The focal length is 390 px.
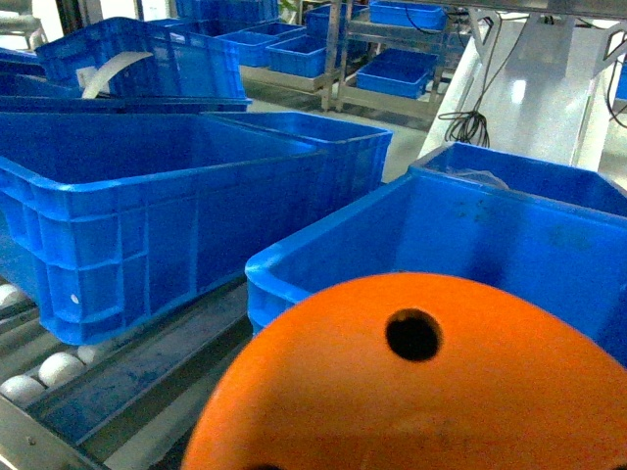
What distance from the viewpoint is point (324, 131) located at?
1125 millimetres

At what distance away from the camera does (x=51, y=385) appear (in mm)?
350

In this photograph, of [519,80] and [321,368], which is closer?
[321,368]

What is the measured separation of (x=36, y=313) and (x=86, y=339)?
5.66 inches

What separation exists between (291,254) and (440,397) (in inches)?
7.99

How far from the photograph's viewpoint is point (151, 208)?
0.38 m

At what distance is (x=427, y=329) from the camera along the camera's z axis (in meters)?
0.09

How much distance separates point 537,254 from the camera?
537mm

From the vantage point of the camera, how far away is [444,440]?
0.221ft

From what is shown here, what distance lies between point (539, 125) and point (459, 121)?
215 millimetres

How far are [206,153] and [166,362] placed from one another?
0.53 meters

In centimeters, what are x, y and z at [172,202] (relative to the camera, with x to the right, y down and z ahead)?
(-14.8, -4.2, 39.9)

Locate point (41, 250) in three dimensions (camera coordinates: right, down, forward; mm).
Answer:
(-253, 7, 357)

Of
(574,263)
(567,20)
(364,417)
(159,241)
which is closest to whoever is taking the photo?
(364,417)

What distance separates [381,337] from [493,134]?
1.23 meters

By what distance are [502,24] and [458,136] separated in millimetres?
316

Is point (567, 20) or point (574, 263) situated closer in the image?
point (574, 263)

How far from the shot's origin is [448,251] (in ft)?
1.93

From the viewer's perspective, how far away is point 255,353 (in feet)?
0.28

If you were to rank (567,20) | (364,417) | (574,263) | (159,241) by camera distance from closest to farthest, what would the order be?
1. (364,417)
2. (159,241)
3. (574,263)
4. (567,20)

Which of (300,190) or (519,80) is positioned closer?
(300,190)

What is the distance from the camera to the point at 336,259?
359 mm

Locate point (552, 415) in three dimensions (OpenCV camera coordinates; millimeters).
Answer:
(42, 31, 69)
